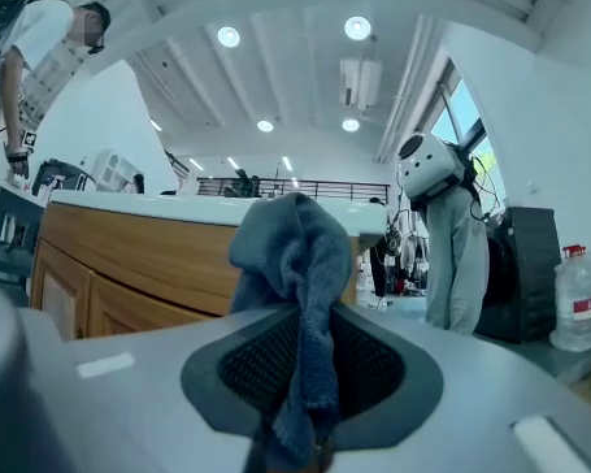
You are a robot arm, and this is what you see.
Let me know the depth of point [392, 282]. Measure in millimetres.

Its depth is about 4589 mm.

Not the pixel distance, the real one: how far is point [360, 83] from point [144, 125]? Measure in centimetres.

It comes to 534.6 cm.

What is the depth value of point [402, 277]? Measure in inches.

166.0 in from the camera.

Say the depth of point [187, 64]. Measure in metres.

4.576 m from the camera.

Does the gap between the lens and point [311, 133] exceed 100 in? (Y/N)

Y

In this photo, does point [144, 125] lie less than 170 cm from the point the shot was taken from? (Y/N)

N

